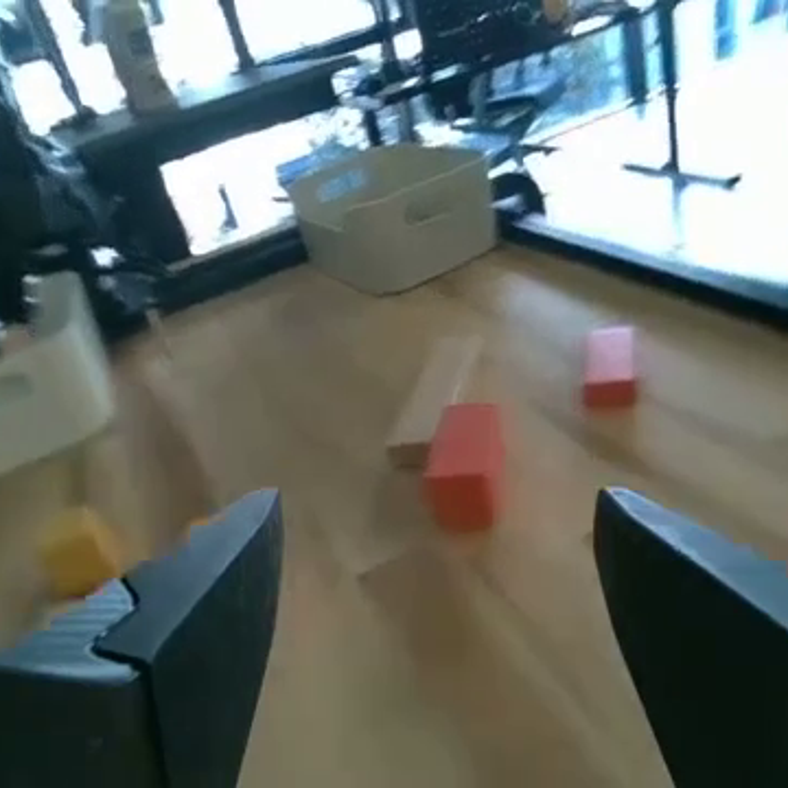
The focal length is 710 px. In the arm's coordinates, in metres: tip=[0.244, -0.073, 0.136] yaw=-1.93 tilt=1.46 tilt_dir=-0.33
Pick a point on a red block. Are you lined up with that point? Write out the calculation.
Red block: at (465, 469)
Spot straight below the gripper: below the image
Error right in the image: about -0.003 m
Error up in the image: about 0.185 m
Image right, in the arm's axes = (cos(yaw), sin(yaw)) = (cos(-1.93), sin(-1.93)) = (-0.352, -0.936)
Image up, in the arm's axes = (-sin(yaw), cos(yaw)) = (0.936, -0.352)
Move = error right * image right + error up * image up = -0.003 * (-0.352, -0.936) + 0.185 * (0.936, -0.352) = (0.174, -0.062) m
New position = tip + move = (0.244, -0.073) + (0.174, -0.062) = (0.418, -0.135) m
Length of the move = sqrt(0.174^2 + (-0.062)^2) = 0.185 m
Lined up (within 0.02 m)? 0.185 >= 0.02, so no
